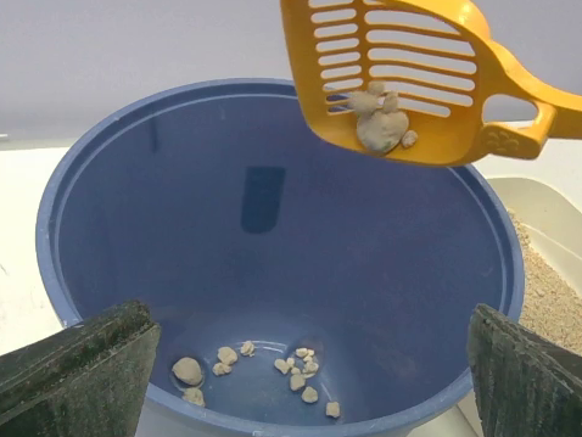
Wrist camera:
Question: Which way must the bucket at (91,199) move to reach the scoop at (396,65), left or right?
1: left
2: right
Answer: 2

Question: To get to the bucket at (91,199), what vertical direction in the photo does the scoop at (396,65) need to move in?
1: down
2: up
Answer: 1

